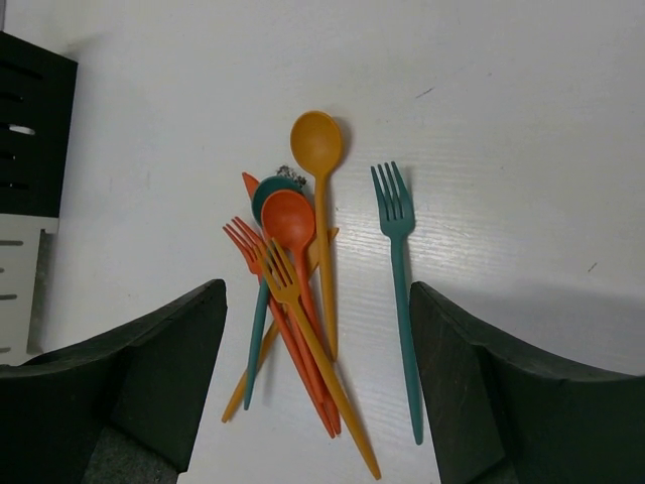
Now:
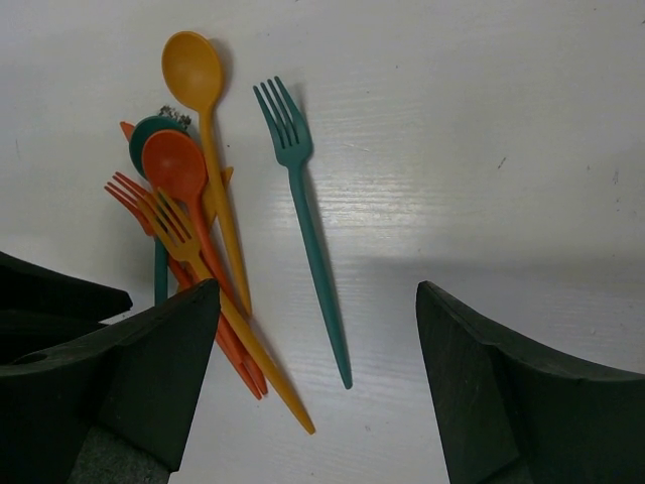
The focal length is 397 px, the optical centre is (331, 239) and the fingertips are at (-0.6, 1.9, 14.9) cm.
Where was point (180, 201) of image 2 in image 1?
[288, 249]
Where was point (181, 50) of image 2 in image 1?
[310, 127]
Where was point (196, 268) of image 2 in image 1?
[292, 310]
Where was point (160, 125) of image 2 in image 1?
[281, 185]
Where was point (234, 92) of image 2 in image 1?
[349, 163]
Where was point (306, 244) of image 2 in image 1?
[399, 308]
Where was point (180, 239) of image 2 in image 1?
[283, 283]
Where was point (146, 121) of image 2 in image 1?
[269, 180]
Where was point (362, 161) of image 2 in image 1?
[459, 243]
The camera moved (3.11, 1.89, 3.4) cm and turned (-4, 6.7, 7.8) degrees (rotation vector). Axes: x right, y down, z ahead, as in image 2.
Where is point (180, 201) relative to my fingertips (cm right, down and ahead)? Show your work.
Match in image 1: (288, 249)
Lens distortion: small
With the camera's turn undone = (288, 249) rotated by (4, -6.7, -7.8) degrees = (240, 230)
Disparity in x = 240 - 180 = 60 px
Pixels from centre = 240 - 331 = -91 px
Depth = (focal length * move right - pixels from centre * move ahead) / disparity = (397 * 3.11 - (-91) * 3.4) / 60 = (1234.67 - (-309.4)) / 60 = 1544.07 / 60 = 25.7 cm
Right of the camera = (x - centre x) * depth / focal length = (180 - 331) * 25.7 / 397 = -9.8 cm
Down from the camera = (y - centre y) * depth / focal length = (201 - 239) * 25.7 / 397 = -2.5 cm
Offset = (right, down, depth) - fingertips = (-9.8, -2.5, 25.7) - (-0.6, 1.9, 14.9) = (-9.2, -4.4, 10.8) cm
Between the fingers? no
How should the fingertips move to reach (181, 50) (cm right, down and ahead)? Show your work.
Match in image 1: (310, 127)
Lens distortion: small
With the camera's turn undone = (310, 127) rotated by (4, -6.7, -7.8) degrees = (244, 102)
Disparity in x = 244 - 181 = 63 px
Pixels from centre = 244 - 331 = -87 px
Depth = (focal length * move right - pixels from centre * move ahead) / disparity = (397 * 3.11 - (-87) * 3.4) / 63 = (1234.67 - (-295.8)) / 63 = 1530.47 / 63 = 24.3 cm
Right of the camera ~ -9.3 cm
Down from the camera ~ -11.7 cm
Offset = (right, down, depth) - fingertips = (-9.3, -11.7, 24.3) - (-0.6, 1.9, 14.9) = (-8.7, -13.6, 9.4) cm
Between the fingers? no
